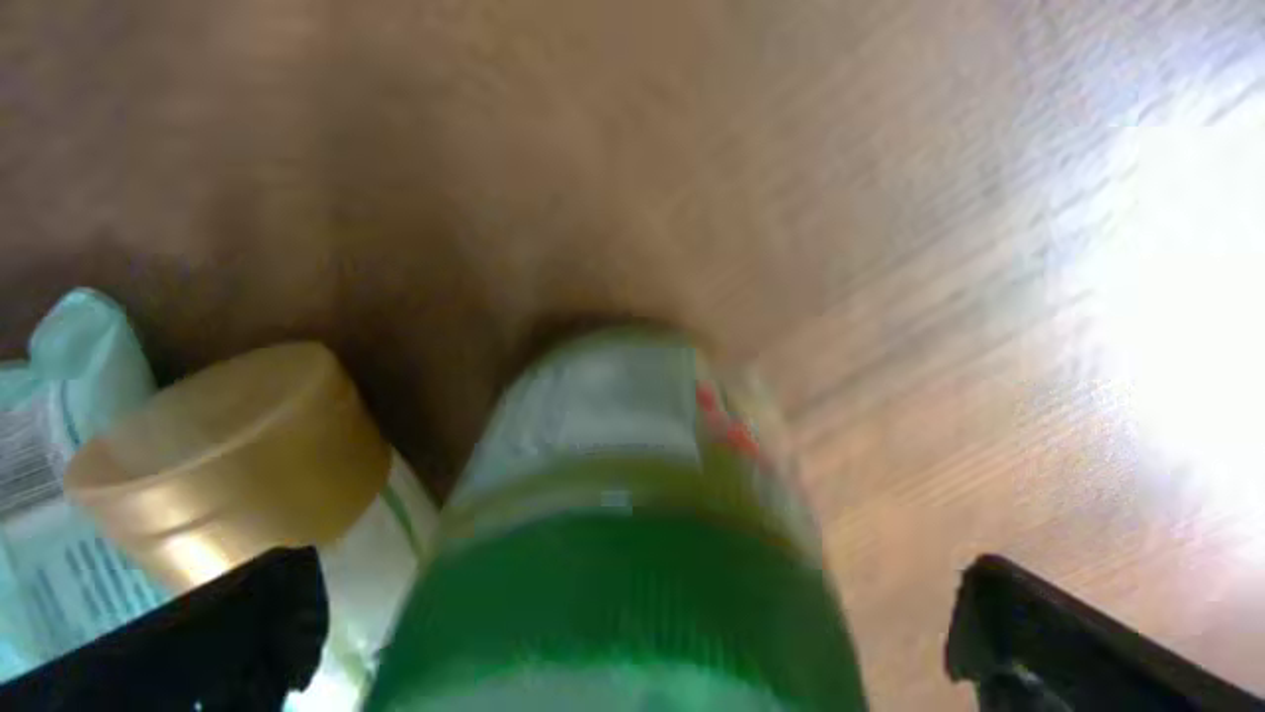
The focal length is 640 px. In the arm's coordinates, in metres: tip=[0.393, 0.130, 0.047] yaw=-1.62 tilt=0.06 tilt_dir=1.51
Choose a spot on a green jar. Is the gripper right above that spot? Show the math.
Green jar: at (623, 534)
Spot straight below the gripper: (641, 407)
Error right in the picture ≈ 0.000 m
Error up in the picture ≈ 0.016 m, after correcting for the viewing angle (in raw pixels, the point is below the landing spot)
Picture right, in the arm's axes = (cos(yaw), sin(yaw)) = (cos(-1.62), sin(-1.62)) = (-0.049, -0.999)
Picture up, in the arm's axes = (-sin(yaw), cos(yaw)) = (0.999, -0.049)
Move = error right × picture right + error up × picture up = 0.000 × (-0.049, -0.999) + 0.016 × (0.999, -0.049) = (0.016, -0.001) m
Goal = tip + move = (0.393, 0.130) + (0.016, -0.001) = (0.409, 0.129) m
Distance to move = √(0.016² + (-0.001)²) = 0.016 m
Lined up (within 0.02 m)? 0.016 < 0.02, so yes
